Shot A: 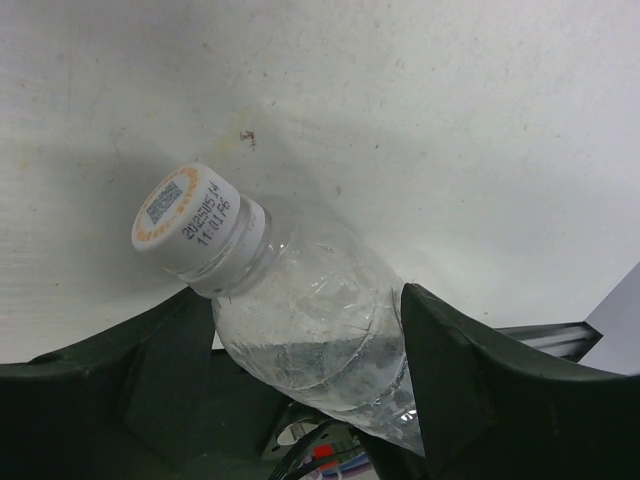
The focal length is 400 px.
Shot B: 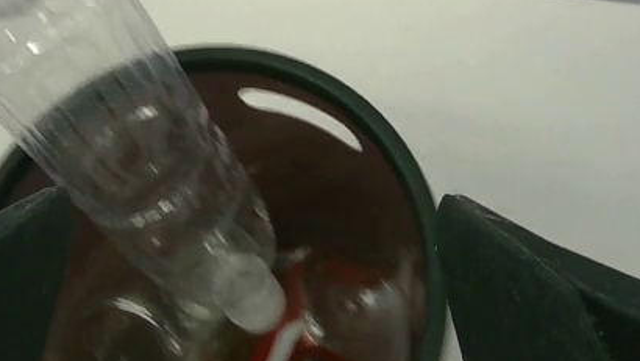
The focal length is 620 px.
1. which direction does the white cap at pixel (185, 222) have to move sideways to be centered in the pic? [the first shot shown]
right
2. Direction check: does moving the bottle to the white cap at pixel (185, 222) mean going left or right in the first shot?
left
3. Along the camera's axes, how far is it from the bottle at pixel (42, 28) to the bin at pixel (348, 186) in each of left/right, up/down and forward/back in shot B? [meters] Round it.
right: 0.11 m, down: 0.06 m, forward: 0.08 m
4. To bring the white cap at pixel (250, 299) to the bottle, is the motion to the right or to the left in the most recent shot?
left
